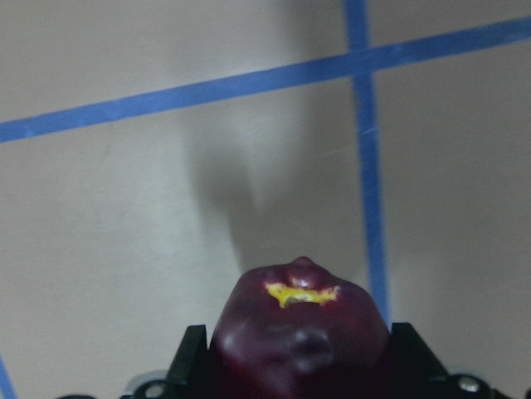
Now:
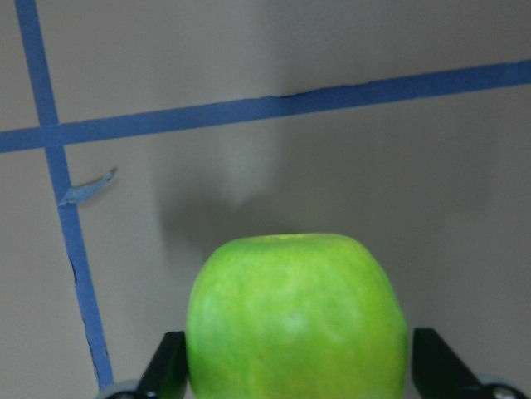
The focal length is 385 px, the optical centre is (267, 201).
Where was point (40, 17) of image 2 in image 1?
out of view
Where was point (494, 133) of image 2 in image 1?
out of view
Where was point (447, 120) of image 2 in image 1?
out of view
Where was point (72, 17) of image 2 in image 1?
out of view
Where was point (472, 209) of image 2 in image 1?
out of view
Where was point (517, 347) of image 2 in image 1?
out of view
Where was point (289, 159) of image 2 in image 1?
out of view
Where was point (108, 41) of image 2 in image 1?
out of view
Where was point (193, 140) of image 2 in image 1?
out of view
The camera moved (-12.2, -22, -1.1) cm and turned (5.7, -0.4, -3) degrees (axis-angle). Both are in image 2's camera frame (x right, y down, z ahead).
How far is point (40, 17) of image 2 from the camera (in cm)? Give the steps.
In image 1: out of view, so can't triangulate
Estimated depth ≈ 16.6 cm
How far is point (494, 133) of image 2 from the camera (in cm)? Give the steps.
In image 1: out of view, so can't triangulate
Estimated depth ≈ 16.2 cm
